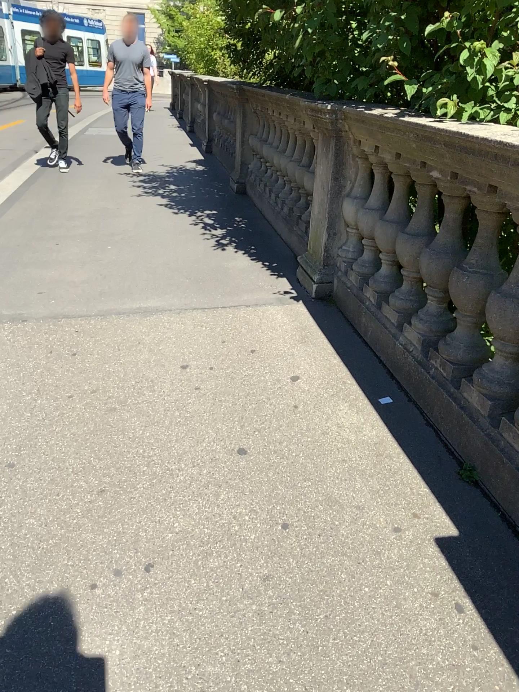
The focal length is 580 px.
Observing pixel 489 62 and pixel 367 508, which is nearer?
pixel 367 508

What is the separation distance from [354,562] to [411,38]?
2.39m

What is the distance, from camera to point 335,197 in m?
3.27

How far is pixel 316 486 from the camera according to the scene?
190cm

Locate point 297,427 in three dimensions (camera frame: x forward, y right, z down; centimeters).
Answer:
(222, 14, 32)

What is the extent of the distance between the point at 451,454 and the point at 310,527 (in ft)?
2.13

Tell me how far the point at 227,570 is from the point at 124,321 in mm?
1801

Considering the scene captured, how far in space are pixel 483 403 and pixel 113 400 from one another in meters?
1.42

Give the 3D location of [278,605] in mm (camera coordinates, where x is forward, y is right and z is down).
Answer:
(1477, 46, 671)

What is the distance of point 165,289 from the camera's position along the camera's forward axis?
352cm

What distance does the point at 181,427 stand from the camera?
220cm

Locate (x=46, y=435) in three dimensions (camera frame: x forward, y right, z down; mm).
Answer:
(2129, -793, 337)

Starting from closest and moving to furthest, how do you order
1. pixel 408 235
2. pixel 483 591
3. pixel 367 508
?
pixel 483 591 < pixel 367 508 < pixel 408 235

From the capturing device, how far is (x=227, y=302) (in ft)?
10.9

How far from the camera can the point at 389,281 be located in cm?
278

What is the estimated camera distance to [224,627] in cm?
141

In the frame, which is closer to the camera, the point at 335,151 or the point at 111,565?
the point at 111,565

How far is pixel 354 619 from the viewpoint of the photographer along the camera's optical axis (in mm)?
1445

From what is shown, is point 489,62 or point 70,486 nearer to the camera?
point 70,486

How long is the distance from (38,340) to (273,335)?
117 centimetres

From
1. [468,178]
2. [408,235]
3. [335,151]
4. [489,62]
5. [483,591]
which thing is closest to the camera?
[483,591]

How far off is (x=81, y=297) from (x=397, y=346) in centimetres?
191

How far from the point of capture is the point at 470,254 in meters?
2.08
